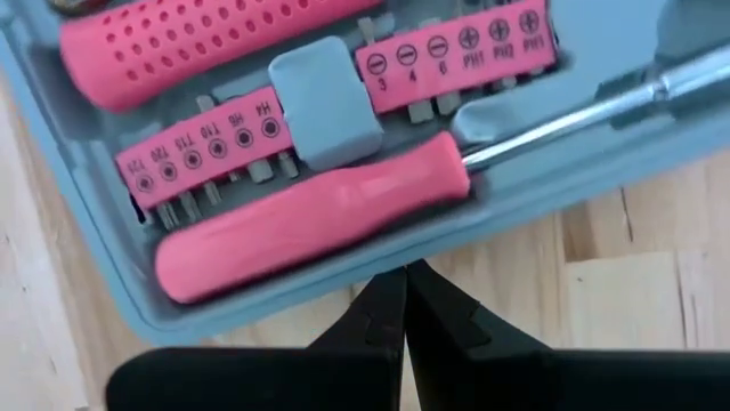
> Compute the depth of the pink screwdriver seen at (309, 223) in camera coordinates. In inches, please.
Looks like 3.7 in.
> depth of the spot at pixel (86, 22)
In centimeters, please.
It's about 9.7 cm away.
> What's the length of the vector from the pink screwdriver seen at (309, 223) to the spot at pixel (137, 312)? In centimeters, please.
Close to 5.5 cm.
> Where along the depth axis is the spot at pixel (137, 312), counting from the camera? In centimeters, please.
Looks like 10.2 cm.
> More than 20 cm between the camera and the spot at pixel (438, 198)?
no
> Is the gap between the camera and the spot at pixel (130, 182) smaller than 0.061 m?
no
